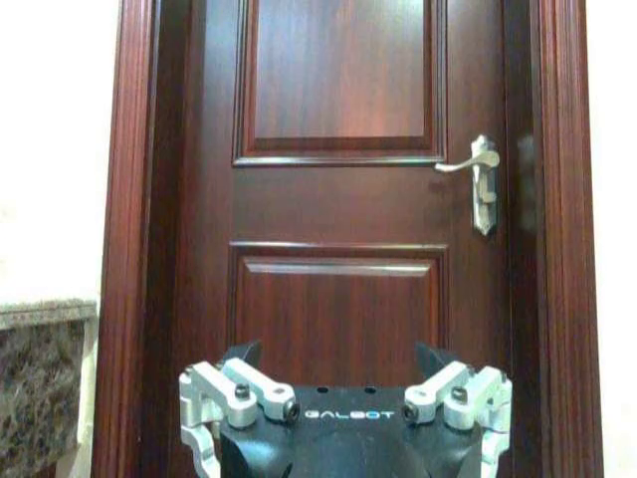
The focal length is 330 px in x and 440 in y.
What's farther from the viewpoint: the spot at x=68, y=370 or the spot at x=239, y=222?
the spot at x=239, y=222
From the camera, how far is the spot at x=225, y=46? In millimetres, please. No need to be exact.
around 695 mm
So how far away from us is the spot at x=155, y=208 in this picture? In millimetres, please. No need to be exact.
around 597 mm
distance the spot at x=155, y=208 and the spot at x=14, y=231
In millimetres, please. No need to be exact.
around 327 mm
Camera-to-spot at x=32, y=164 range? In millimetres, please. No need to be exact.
around 674 mm
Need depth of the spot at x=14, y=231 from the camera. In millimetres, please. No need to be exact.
around 655 mm
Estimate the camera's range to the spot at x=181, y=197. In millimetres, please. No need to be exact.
around 673 mm
